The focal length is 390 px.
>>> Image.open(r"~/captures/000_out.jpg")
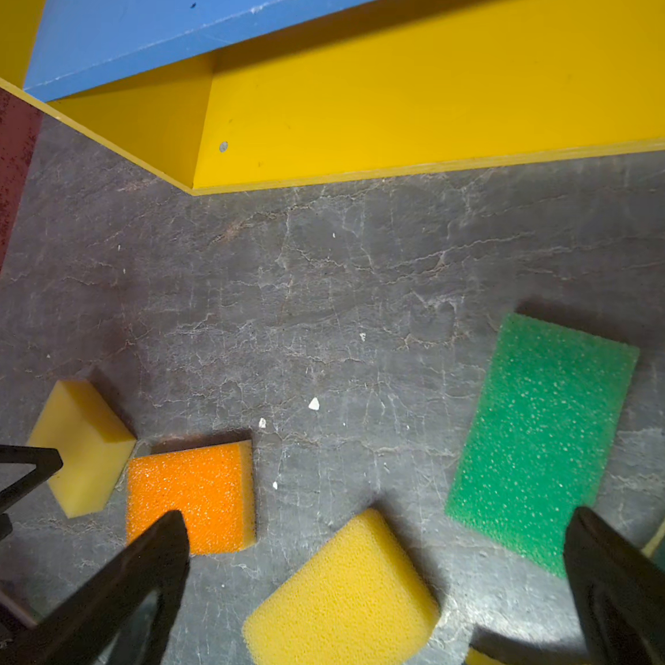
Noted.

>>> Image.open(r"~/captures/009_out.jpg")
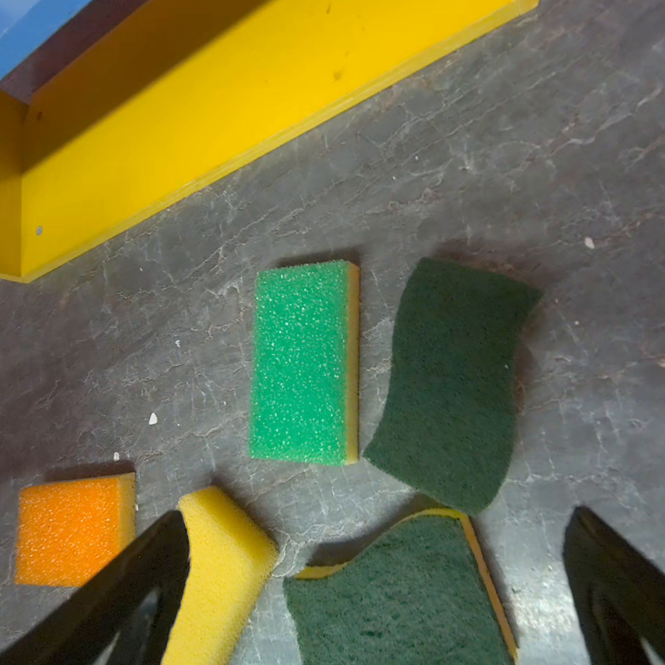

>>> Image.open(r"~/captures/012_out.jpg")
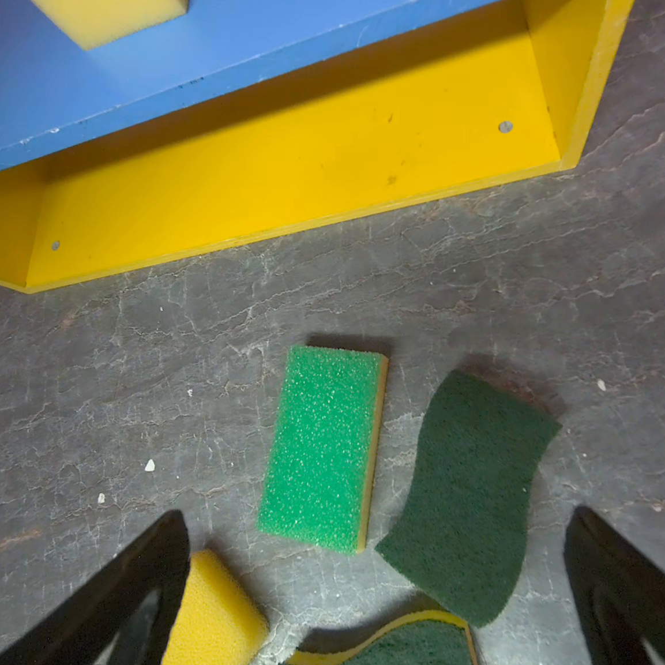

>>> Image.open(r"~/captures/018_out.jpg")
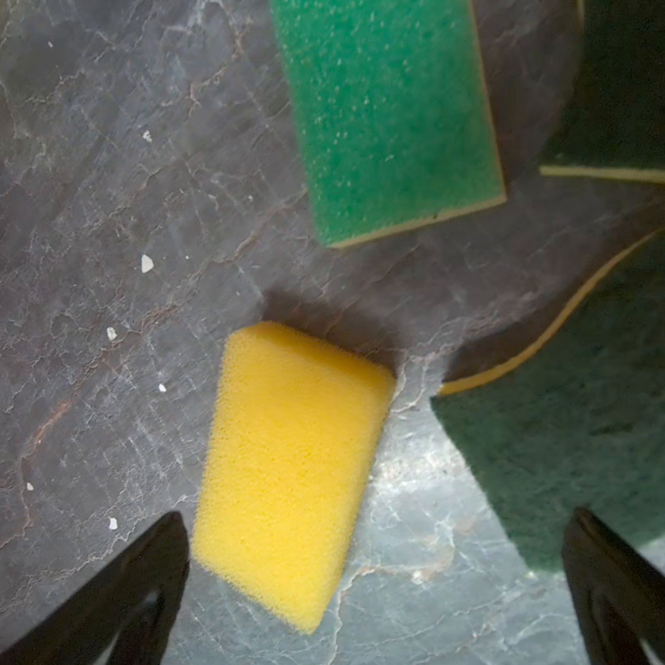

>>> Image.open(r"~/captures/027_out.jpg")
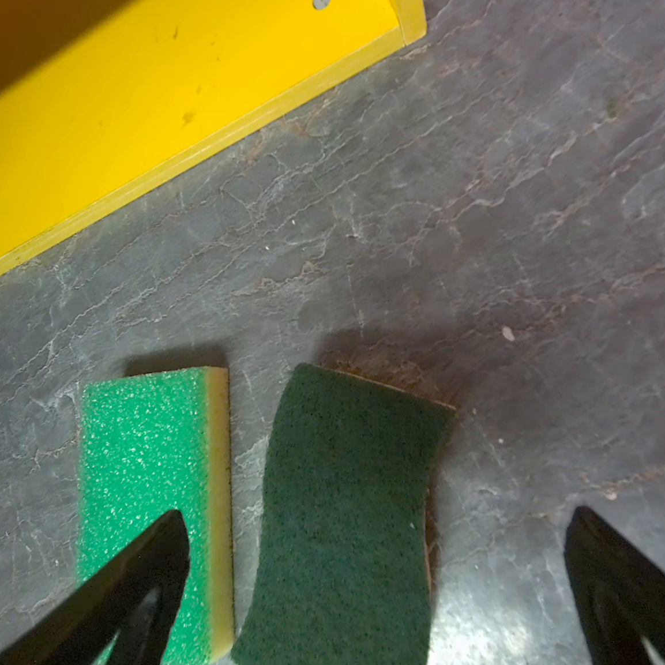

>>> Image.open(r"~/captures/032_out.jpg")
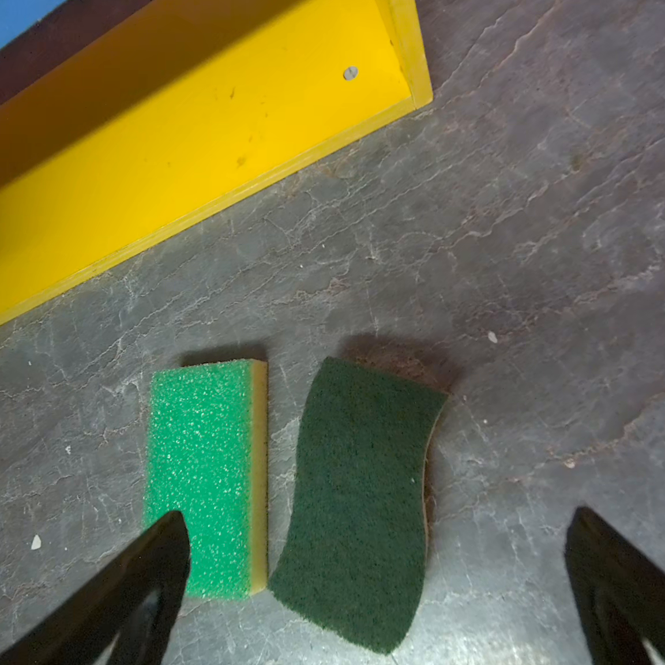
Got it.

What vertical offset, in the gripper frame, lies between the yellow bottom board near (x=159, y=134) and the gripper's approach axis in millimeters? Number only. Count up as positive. +69
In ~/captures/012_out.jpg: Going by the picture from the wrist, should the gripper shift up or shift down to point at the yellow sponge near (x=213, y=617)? down
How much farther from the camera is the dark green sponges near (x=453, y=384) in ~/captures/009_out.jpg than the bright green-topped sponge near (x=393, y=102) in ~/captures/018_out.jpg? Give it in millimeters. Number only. 65
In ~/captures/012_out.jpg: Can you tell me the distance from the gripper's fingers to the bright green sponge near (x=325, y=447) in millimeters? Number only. 159
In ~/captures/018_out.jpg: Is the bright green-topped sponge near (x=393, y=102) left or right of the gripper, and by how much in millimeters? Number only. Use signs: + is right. +10
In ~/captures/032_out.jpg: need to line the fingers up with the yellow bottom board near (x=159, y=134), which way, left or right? left
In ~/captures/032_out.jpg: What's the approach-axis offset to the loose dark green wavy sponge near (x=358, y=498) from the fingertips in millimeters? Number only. 64
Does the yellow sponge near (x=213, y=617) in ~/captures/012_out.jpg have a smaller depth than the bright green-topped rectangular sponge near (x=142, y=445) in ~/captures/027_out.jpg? No
